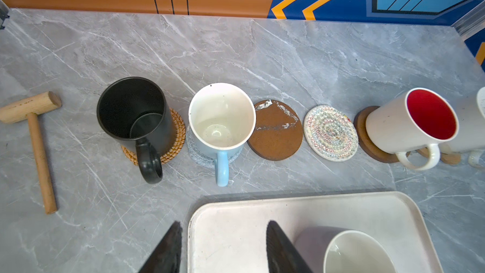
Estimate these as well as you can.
Question: Please say if the grey coaster at (203, 162) is on the left or right of the tool.
1. left 2. right
Answer: 1

Question: Work out how far the gripper fingertips are from the rattan coaster at (174, 150).
1. 0.12 metres 2. 0.06 metres 3. 0.44 metres 4. 0.23 metres
Answer: 4

Question: Please say distance from gripper finger tip until the tray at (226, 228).
1. 0.20 metres 2. 0.04 metres 3. 0.07 metres 4. 0.12 metres
Answer: 1

Question: whats the distance to the white mug at (408, 119) from the gripper fingers
1. 0.21 metres 2. 0.33 metres 3. 0.13 metres 4. 0.53 metres
Answer: 2

